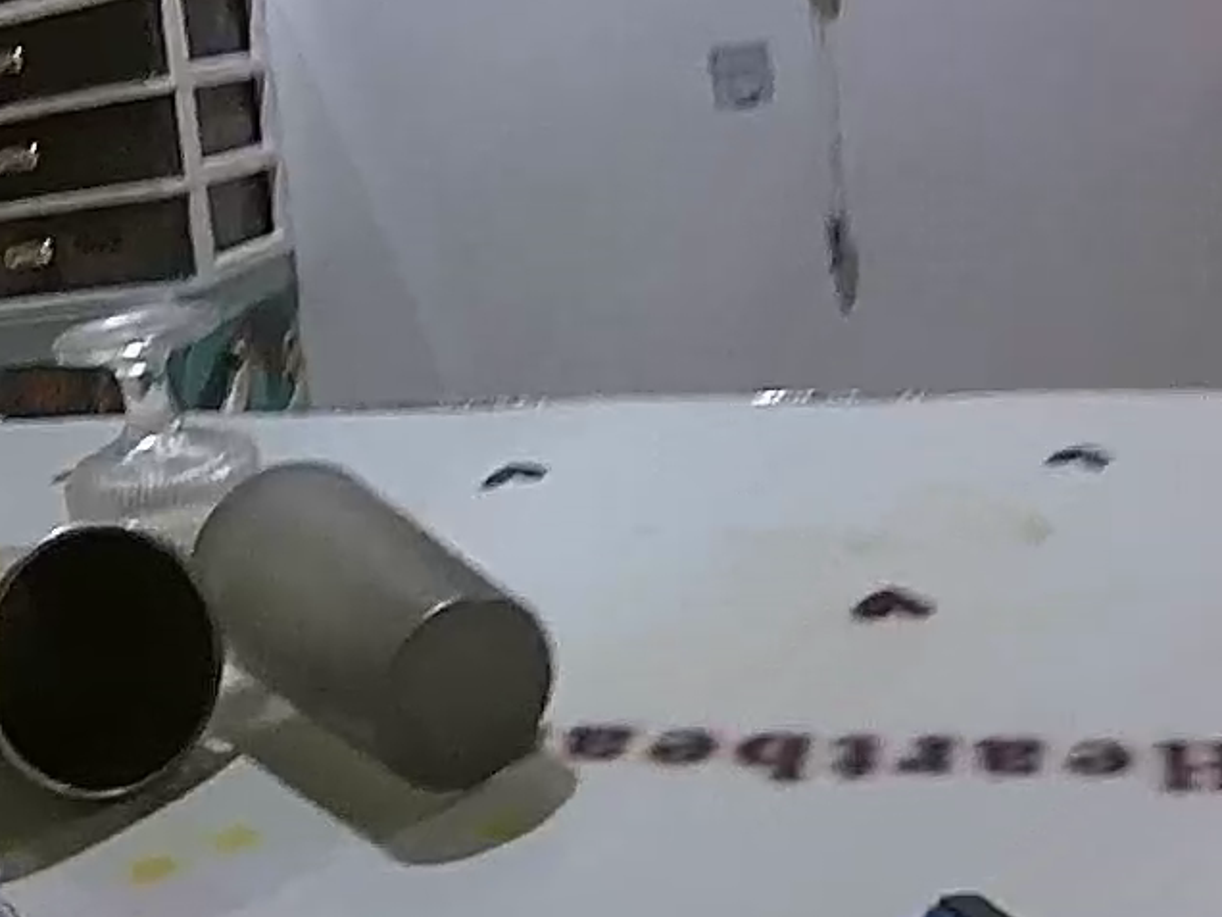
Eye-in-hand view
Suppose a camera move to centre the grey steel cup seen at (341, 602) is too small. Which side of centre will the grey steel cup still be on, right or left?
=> left
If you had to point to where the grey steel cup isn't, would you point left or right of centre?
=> right
